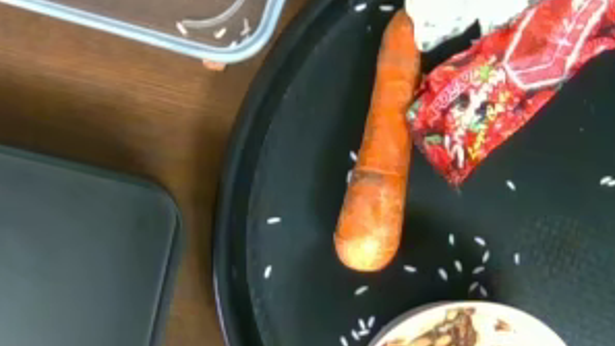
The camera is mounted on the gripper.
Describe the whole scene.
A round black tray on a brown wooden surface holds a carrot, a crumpled red wrapper, something white and crumpled, and scattered white grains like rice. Part of a pale round item with brown patches shows at the bottom edge. To the left are a clear plastic container and a dark flat object with rounded corners.
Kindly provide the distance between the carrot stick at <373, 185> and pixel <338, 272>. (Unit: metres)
0.058 m
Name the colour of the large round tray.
Black
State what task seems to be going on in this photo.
Food scraps and litter on a tray seem to be getting sorted or cleared away.
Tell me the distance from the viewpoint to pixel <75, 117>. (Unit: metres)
0.347 m
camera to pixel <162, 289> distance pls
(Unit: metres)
0.353 m
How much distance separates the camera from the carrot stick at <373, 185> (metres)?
0.325 m
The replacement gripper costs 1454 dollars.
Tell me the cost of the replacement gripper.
The replacement gripper costs 1454 dollars.
